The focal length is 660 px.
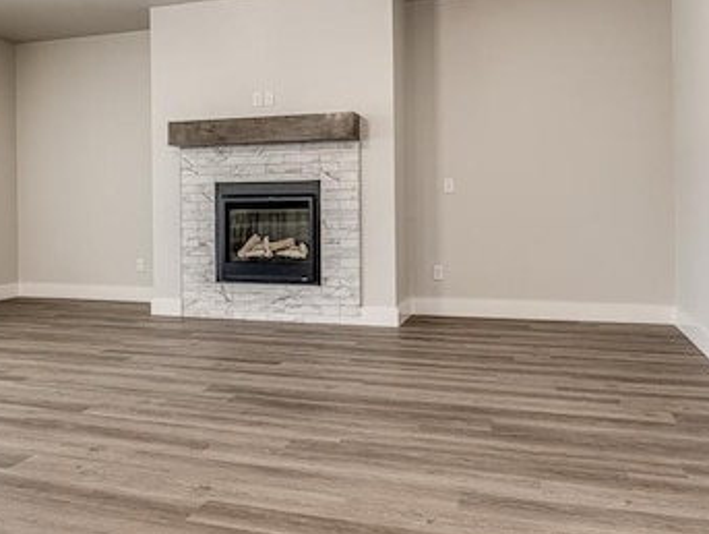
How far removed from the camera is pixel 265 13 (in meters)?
5.17

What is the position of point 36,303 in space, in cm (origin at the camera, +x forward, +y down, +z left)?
(627, 35, 313)

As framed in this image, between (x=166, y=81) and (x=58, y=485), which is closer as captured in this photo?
(x=58, y=485)

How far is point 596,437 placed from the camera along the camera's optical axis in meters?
2.86

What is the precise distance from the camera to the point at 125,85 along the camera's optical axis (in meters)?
6.19

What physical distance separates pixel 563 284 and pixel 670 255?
0.81m

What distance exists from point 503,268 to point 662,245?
1.19 meters

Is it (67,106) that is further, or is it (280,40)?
(67,106)

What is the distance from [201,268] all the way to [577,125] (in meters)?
3.27

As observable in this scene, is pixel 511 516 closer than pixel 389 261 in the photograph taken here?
Yes

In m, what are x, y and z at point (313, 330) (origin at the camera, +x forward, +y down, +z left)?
(5.02, 0.46, 0.33)

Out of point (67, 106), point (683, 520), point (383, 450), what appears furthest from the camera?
point (67, 106)

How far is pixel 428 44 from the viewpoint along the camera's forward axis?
545 cm

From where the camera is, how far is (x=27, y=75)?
648 cm

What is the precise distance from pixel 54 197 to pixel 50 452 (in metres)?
4.60

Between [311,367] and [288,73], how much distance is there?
8.19ft

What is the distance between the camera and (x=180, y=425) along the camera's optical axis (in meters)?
2.93

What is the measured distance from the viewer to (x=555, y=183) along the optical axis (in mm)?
5384

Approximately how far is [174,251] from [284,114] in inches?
60.2

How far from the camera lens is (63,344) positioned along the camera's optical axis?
4.47 metres

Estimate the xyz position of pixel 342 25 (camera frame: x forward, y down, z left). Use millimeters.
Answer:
(5025, -1910, 105)

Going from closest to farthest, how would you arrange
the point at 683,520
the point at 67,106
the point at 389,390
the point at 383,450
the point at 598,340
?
the point at 683,520
the point at 383,450
the point at 389,390
the point at 598,340
the point at 67,106

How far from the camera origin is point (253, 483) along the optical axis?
2.37m
